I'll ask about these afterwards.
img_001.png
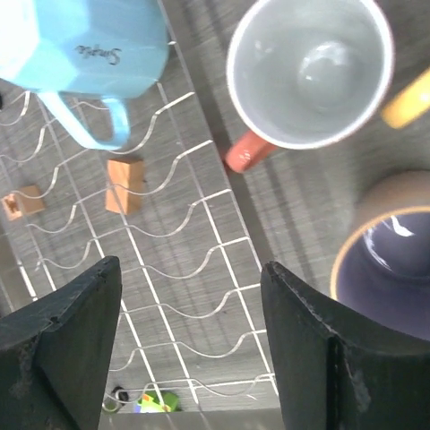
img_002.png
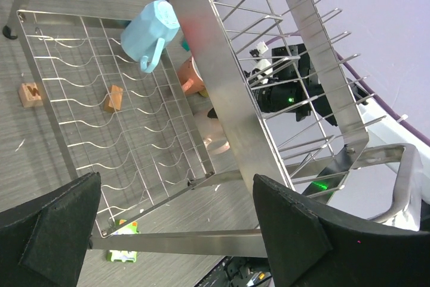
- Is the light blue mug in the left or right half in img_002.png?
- left
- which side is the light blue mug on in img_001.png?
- left
